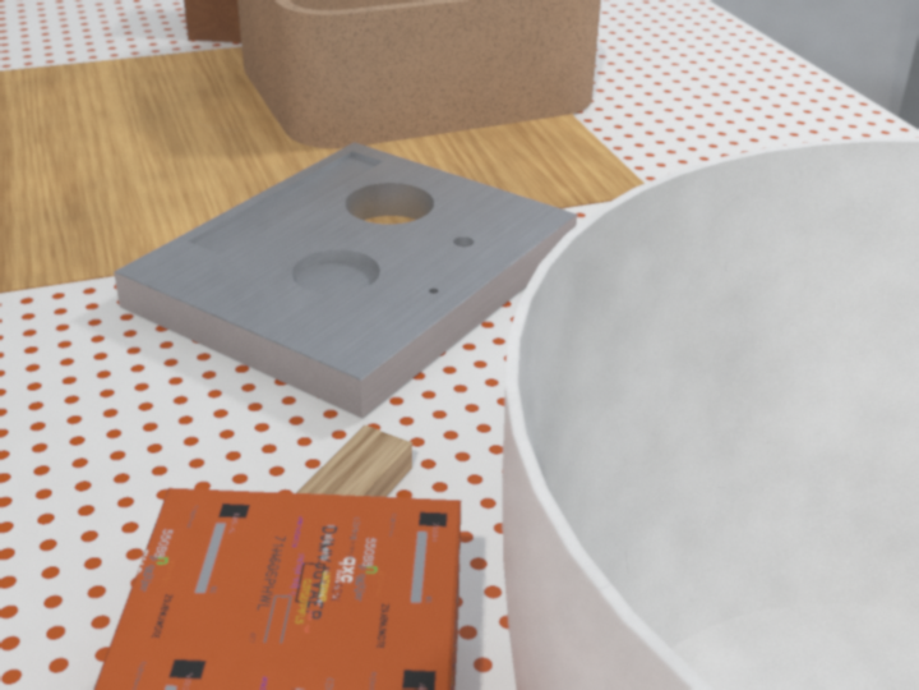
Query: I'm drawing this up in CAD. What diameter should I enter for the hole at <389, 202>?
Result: ~4.1 cm
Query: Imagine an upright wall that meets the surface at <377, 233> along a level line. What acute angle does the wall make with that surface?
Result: ~90 degrees
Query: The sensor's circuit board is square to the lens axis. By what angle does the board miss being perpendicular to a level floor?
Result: ~34 degrees
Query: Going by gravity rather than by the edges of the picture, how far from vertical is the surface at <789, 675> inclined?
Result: ~90 degrees
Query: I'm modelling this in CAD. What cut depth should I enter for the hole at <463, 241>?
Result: ~0.4 cm
